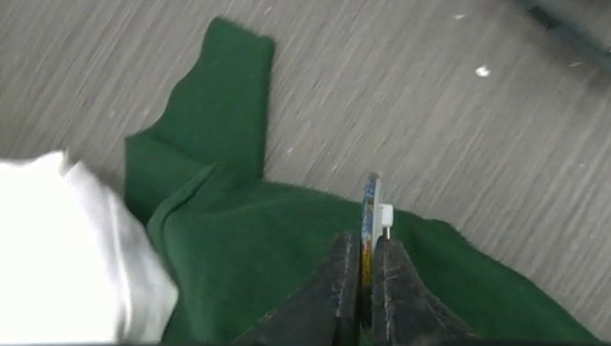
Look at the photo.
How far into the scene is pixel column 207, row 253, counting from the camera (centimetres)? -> 20.7
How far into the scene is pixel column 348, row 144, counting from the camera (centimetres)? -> 27.2
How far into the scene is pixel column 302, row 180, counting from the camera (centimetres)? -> 27.9
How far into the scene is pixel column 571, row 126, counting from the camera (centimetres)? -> 22.5
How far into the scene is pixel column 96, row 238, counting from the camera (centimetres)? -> 24.7
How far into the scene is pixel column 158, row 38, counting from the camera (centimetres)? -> 34.4
